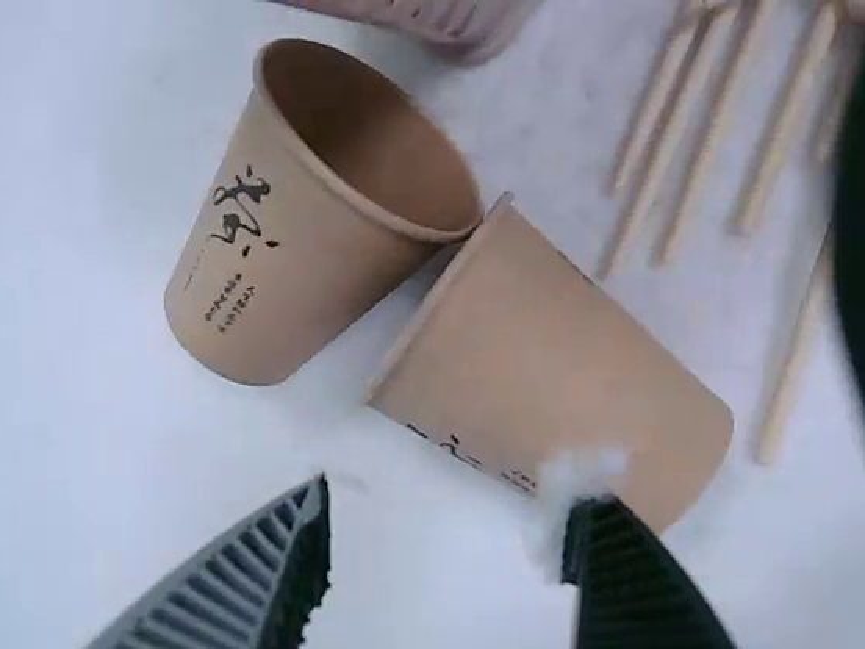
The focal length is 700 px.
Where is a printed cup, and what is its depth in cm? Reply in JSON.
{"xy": [287, 260], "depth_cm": 18.4}
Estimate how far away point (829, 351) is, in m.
0.197
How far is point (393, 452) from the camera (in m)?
0.262
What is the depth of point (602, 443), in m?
0.170
